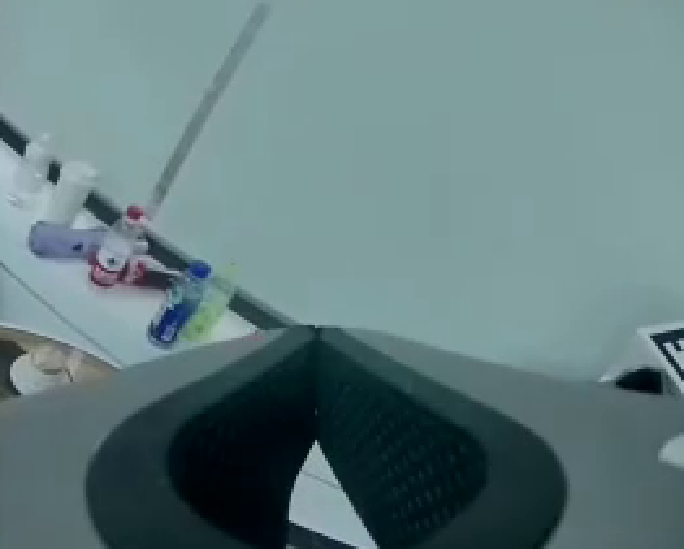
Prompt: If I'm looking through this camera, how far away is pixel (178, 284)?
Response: 78.0 cm

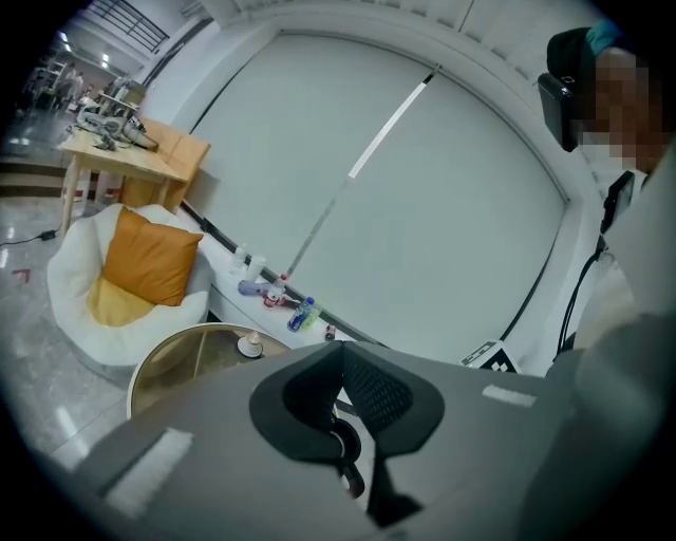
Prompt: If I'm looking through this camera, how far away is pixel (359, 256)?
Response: 92.2 cm

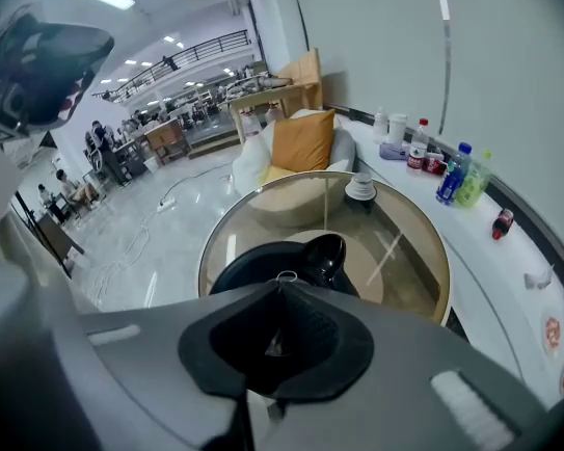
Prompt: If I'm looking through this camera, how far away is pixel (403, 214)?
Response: 38.3 cm

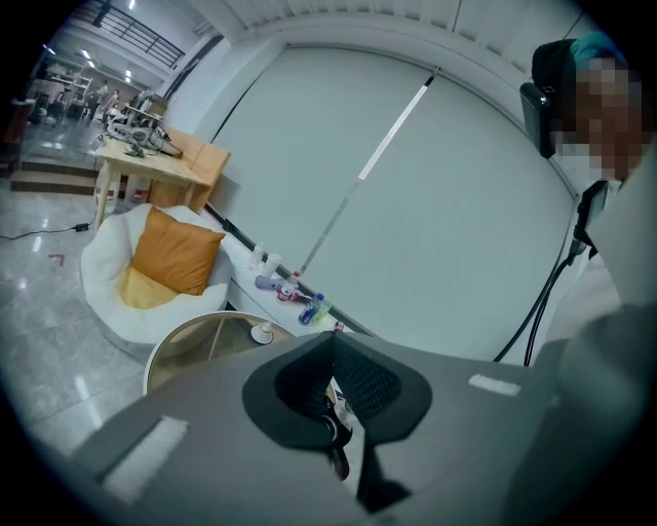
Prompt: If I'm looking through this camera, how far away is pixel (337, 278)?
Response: 98.8 cm

